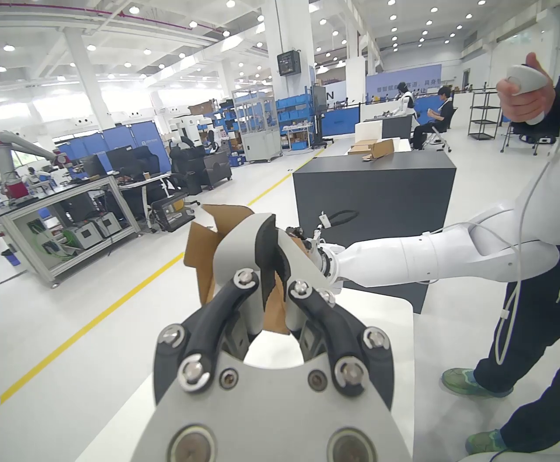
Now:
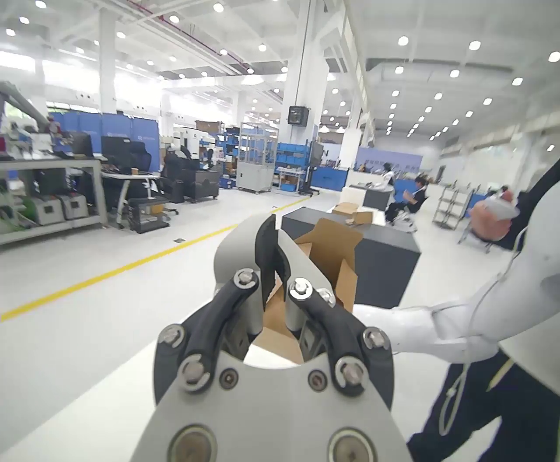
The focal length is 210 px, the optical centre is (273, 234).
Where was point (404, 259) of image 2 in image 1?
[438, 179]
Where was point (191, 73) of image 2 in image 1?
[169, 59]
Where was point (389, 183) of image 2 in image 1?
[409, 106]
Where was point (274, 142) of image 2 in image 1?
[272, 102]
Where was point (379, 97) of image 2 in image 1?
[375, 12]
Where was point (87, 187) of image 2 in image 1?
[112, 203]
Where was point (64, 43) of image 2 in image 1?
[45, 77]
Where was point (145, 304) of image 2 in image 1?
[193, 292]
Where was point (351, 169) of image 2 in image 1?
[363, 103]
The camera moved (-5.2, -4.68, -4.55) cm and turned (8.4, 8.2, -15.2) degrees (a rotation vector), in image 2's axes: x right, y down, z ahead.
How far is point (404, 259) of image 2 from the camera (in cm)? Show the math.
Same point in image 1: (438, 179)
Lens distortion: too large to triangulate
Depth ≈ 101.2 cm
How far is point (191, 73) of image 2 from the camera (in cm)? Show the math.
Same point in image 1: (169, 59)
Lens distortion: too large to triangulate
Depth ≈ 665.0 cm
